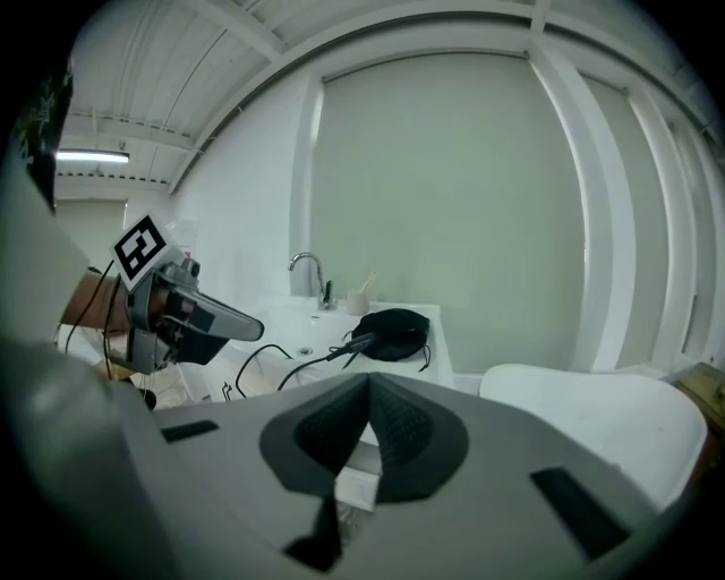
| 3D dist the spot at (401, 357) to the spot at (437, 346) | 10.1 centimeters |
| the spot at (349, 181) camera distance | 90.6 centimeters |
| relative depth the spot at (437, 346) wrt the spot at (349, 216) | -53.3 centimeters |
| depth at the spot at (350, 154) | 88.6 centimeters |
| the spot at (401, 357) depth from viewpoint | 36.5 centimeters |
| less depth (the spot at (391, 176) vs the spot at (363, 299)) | The spot at (363, 299) |
